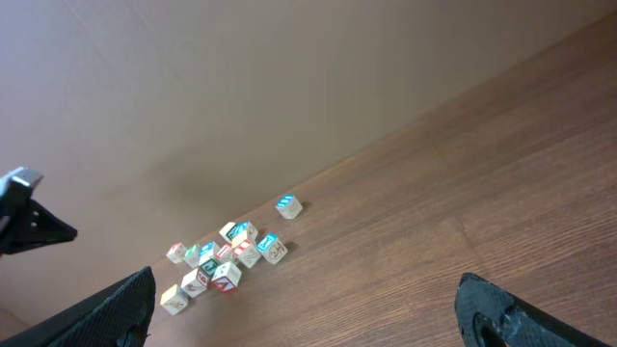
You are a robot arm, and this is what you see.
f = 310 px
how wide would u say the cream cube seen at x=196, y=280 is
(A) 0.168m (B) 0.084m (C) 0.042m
C
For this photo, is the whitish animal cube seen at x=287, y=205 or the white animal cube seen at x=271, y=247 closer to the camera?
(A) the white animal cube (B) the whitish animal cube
A
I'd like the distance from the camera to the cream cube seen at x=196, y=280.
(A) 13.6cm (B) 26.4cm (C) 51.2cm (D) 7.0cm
C
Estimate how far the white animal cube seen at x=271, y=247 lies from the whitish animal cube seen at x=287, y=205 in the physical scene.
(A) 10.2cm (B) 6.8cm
A
